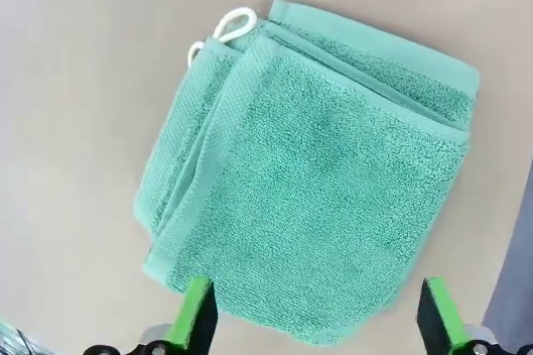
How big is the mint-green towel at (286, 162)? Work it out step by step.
Actual span ≈ 19.7 cm
Edges: (170, 113), (431, 224)
Span in the image = √((431 - 170)² + (224 - 113)²) = 284 px
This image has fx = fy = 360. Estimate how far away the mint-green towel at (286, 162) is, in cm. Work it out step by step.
Depth = focal length × actual span / span in the image = 360 × 19.7 / 284 = 25.0 cm
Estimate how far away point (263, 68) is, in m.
0.233
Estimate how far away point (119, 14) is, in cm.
25.1
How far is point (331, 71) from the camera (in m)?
0.231
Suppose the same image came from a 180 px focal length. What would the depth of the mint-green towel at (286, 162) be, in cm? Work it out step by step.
Depth = focal length × actual span / span in the image = 180 × 19.7 / 284 = 12.5 cm
